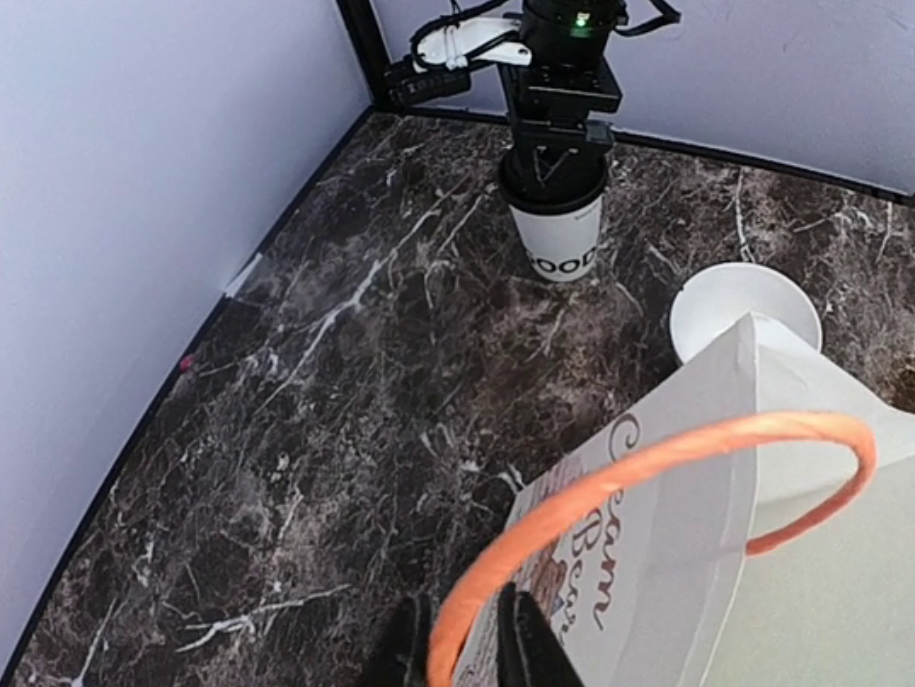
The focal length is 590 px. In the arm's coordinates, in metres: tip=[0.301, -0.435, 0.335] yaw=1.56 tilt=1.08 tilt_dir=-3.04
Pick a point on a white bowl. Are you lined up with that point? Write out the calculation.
White bowl: pixel (723, 292)
Going straight down, the gripper lands at: (561, 666)
Gap right in the image ≈ 0.154 m
Gap up in the image ≈ 0.251 m
Image right, in the arm's axes = (cos(yaw), sin(yaw)) = (cos(1.56), sin(1.56)) = (0.011, 1.000)
Image up, in the arm's axes = (-sin(yaw), cos(yaw)) = (-1.000, 0.011)
Move = gap right × image right + gap up × image up = 0.154 × (0.011, 1.000) + 0.251 × (-1.000, 0.011) = (-0.249, 0.157) m
Goal = tip + move = (0.301, -0.435) + (-0.249, 0.157) = (0.052, -0.278) m
Length of the move = √((-0.249)² + 0.157²) = 0.294 m
Lined up (within 0.02 m)? 0.294 ≥ 0.02, so no
